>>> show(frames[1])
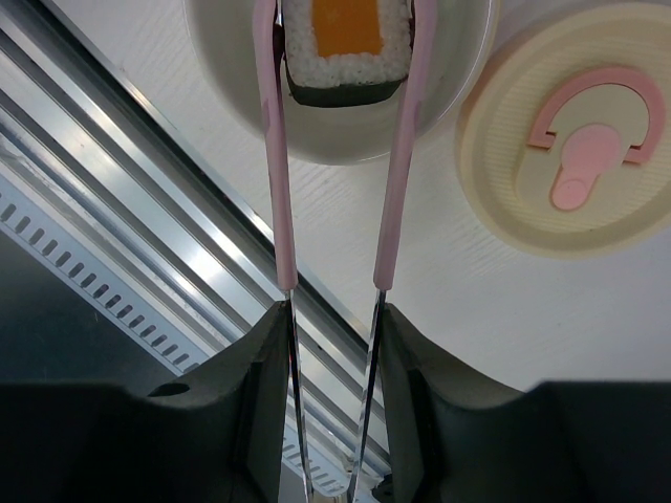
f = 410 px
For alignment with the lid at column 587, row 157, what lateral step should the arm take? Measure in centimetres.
Just about 11.6 cm right.

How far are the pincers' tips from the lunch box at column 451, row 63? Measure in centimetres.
approx 11.2 cm

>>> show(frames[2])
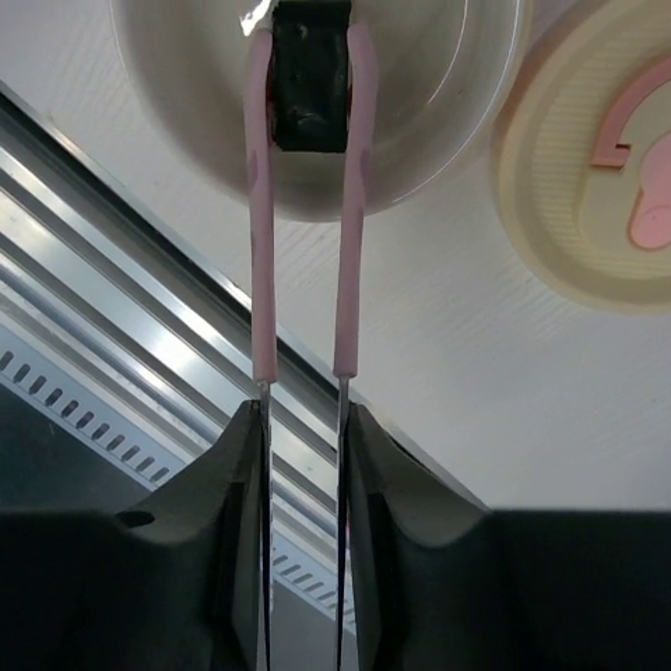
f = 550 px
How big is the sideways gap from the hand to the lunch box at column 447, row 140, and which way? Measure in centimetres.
For the lunch box at column 447, row 140: 4.3 cm right.

